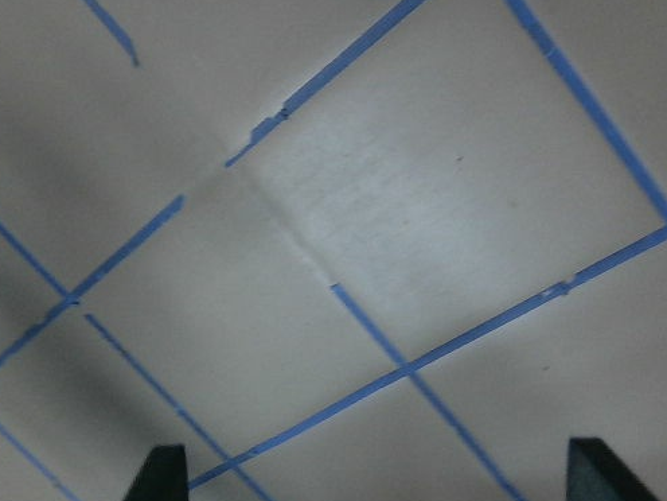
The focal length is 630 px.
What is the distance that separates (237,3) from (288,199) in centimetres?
15.7

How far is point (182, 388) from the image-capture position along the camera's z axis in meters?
0.645

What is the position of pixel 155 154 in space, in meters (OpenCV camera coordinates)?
(-0.151, -0.082, 0.528)

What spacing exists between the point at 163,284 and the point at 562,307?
0.354 meters

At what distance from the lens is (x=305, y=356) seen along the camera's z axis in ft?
1.922

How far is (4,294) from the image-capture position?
2.122ft

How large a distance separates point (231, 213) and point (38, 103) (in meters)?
0.192

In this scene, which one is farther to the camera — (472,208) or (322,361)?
(322,361)

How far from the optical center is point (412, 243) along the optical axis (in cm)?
50.7

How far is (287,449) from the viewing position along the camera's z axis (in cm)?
64.7

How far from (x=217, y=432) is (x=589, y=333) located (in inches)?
15.10

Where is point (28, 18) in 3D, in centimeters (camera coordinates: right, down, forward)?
(-24.7, -18.8, 49.9)

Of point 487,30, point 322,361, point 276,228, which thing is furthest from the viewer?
point 322,361

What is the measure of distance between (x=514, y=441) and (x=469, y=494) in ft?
0.273

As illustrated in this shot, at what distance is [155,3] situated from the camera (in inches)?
18.41

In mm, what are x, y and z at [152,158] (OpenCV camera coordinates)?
(-154, -79, 530)

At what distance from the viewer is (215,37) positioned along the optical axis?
1.537 ft

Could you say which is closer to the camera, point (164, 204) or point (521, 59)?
point (521, 59)

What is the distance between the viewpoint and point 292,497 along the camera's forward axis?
0.679 metres

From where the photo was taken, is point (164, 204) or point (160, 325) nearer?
point (164, 204)

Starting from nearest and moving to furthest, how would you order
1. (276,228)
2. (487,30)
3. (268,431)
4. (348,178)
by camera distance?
(487,30)
(348,178)
(276,228)
(268,431)

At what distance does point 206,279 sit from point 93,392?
220 millimetres

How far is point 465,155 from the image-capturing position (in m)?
0.464
